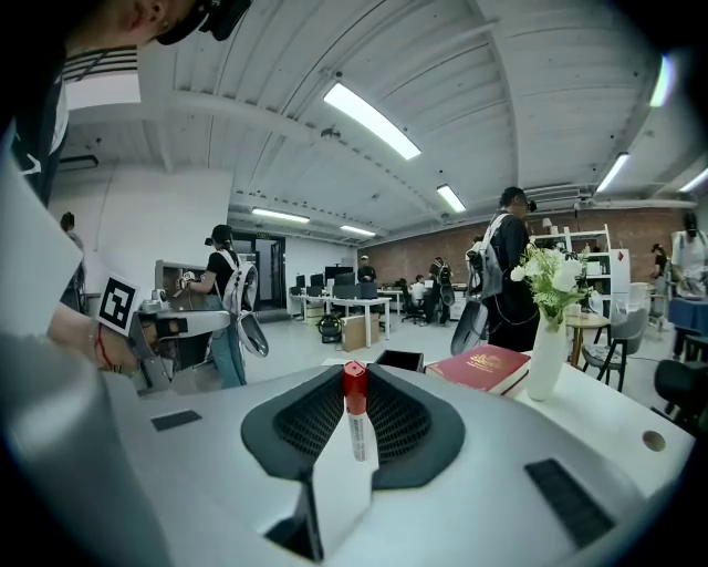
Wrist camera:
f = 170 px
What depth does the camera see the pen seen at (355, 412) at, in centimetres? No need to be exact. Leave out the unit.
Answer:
10
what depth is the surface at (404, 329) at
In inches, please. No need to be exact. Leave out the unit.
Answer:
133
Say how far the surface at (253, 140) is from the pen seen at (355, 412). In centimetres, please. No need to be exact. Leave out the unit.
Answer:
272
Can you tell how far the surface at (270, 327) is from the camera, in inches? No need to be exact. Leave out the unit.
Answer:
149
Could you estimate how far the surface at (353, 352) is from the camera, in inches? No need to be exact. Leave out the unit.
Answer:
94
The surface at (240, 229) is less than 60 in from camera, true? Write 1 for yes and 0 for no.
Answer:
0
